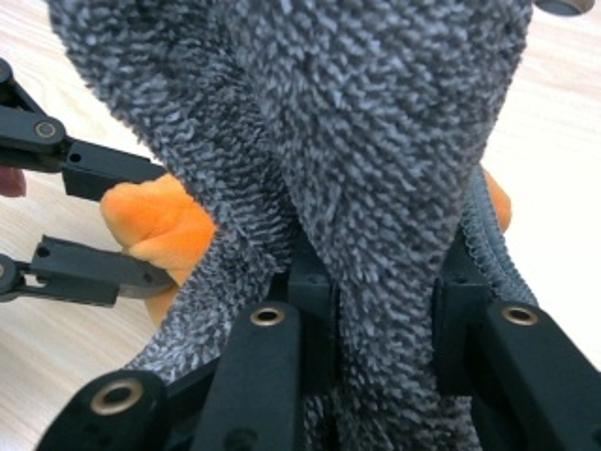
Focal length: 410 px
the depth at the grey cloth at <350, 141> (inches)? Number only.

2.5

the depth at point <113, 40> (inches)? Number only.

2.7

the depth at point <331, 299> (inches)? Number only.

3.0

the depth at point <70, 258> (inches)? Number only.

4.6

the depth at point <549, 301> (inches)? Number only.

8.1

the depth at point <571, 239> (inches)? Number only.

8.7

